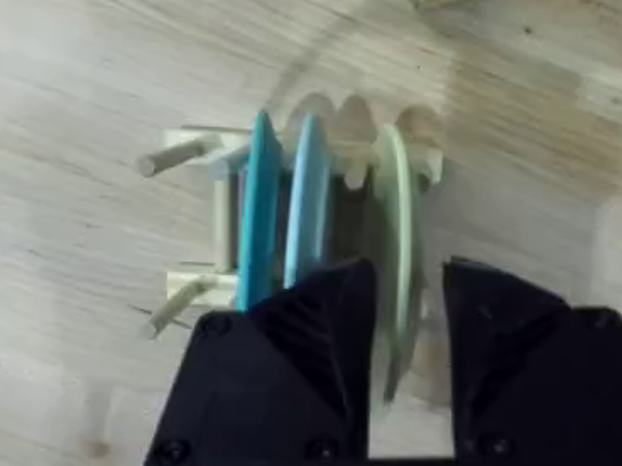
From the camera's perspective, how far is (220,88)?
300 millimetres

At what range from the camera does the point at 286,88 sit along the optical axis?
296mm

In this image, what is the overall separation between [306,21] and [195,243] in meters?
0.121

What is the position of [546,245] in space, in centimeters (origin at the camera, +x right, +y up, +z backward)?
(11.7, -0.6, -29.4)

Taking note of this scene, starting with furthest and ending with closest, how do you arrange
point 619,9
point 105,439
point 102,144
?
point 105,439 > point 102,144 > point 619,9

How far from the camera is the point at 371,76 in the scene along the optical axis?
289 mm

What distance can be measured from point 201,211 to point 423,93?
0.122 m

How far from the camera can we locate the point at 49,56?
308mm

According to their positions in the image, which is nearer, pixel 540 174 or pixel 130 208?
pixel 540 174

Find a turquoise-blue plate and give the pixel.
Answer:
(259, 215)

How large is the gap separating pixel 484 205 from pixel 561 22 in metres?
0.092

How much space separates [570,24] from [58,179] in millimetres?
254

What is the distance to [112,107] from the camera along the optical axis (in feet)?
1.014

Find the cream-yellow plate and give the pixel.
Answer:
(396, 233)

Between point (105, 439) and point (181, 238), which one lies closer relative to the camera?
point (181, 238)

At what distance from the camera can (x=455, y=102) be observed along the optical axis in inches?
11.25

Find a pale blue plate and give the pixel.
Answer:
(308, 191)

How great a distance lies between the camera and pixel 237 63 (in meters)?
0.296

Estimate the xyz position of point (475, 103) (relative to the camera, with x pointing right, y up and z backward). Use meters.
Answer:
(0.078, 0.061, -0.285)

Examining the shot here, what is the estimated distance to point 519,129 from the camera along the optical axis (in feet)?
0.932
